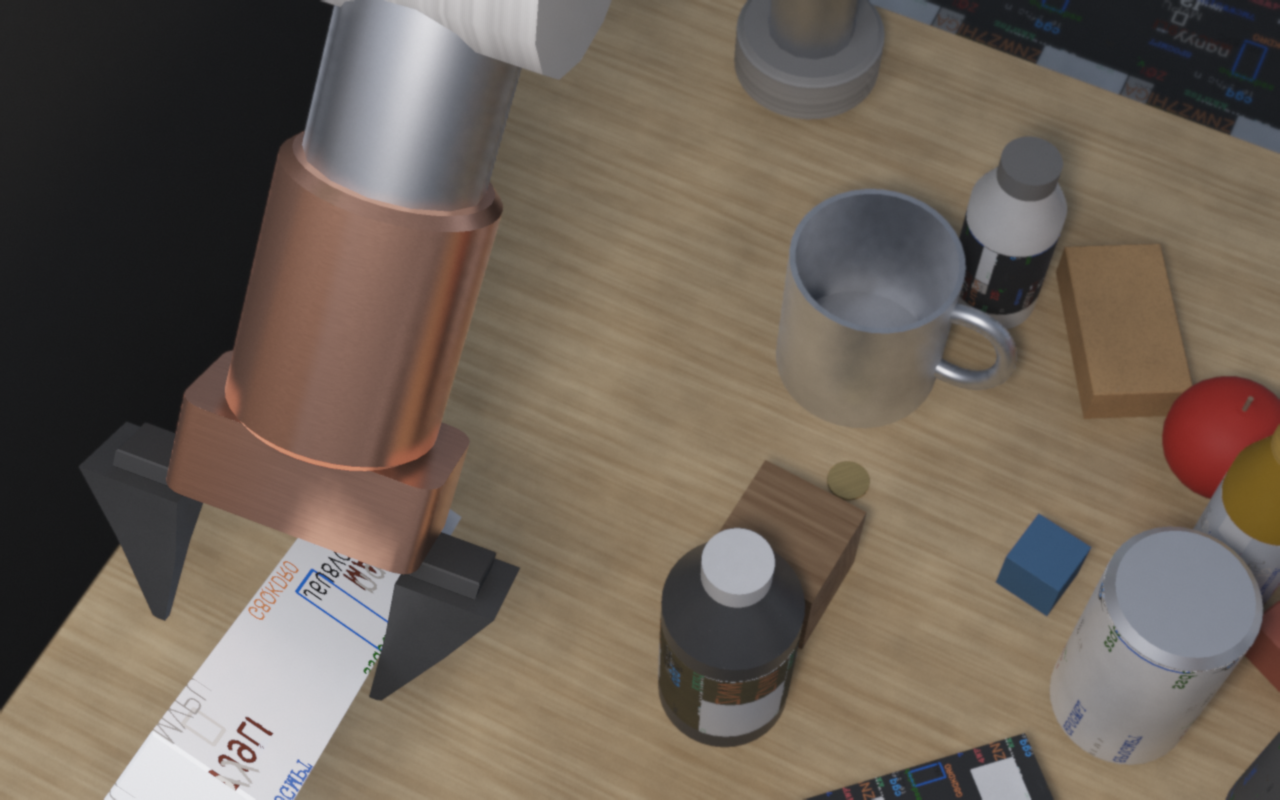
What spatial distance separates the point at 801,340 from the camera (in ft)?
2.968

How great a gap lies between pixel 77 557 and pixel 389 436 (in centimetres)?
73.0

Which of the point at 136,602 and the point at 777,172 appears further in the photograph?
the point at 777,172

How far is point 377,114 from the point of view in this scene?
0.451m

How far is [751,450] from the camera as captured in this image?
3.071 feet

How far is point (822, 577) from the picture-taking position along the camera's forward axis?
84.0 centimetres

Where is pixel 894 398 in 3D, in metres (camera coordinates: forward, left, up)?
(0.922, -0.128, 0.001)

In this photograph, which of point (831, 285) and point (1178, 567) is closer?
point (1178, 567)

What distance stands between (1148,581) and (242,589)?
427 mm

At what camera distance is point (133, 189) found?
1.041 meters

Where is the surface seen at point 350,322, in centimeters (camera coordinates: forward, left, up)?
(46.9, 7.4, 2.0)

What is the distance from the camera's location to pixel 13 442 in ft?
3.382

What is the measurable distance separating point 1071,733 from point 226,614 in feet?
1.331

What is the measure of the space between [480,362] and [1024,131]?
0.341 m

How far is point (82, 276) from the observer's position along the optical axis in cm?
102.8

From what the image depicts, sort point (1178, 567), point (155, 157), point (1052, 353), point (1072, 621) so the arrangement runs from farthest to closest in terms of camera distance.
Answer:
1. point (155, 157)
2. point (1052, 353)
3. point (1072, 621)
4. point (1178, 567)

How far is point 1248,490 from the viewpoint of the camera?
31.57 inches
